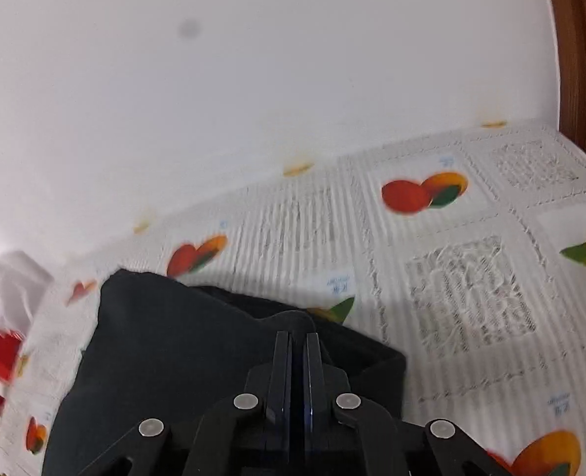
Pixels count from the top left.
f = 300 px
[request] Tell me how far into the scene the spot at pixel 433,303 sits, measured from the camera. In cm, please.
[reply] It's about 17.8 centimeters away.
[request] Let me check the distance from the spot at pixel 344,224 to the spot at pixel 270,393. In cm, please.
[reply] About 20.1 centimeters.
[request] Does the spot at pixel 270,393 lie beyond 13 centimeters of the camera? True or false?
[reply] false
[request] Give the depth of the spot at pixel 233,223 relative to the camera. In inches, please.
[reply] Around 13.2 inches.
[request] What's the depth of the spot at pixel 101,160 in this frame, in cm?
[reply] Estimated at 37.5 centimeters.
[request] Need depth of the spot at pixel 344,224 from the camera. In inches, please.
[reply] Roughly 10.4 inches from the viewpoint.
